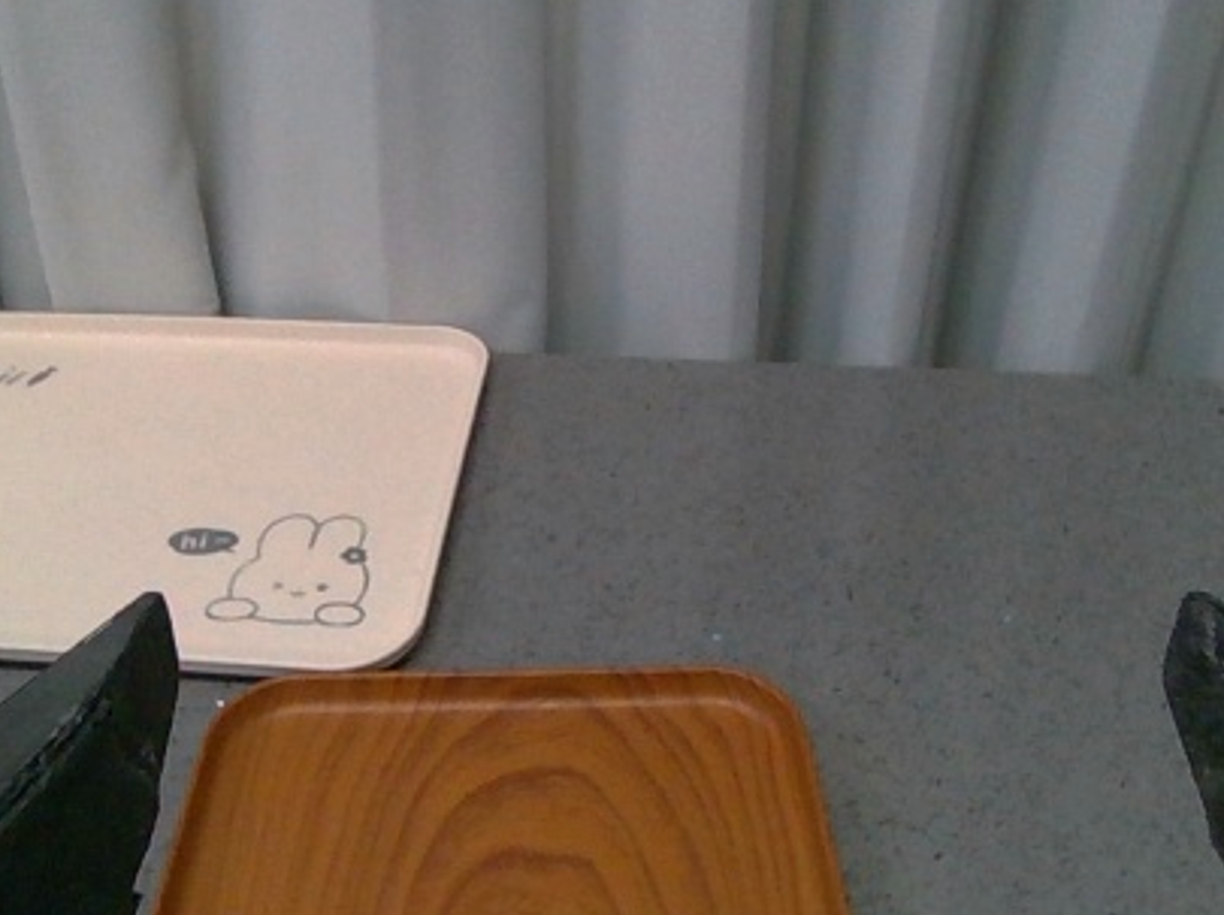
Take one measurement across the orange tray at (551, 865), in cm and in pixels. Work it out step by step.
Actual size ≈ 21.9 cm
Edges: (170, 866), (835, 866)
Size in the image = 835 − 170 = 665 px
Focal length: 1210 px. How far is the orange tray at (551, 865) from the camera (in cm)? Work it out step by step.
Depth = focal length × actual size ÷ size in the image = 1210 × 21.9 ÷ 665 = 39.8 cm
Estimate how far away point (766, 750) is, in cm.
44.0
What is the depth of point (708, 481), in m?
0.588
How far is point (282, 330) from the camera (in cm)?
69.7
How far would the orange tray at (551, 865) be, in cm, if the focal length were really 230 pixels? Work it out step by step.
Depth = focal length × actual size ÷ size in the image = 230 × 21.9 ÷ 665 = 7.6 cm
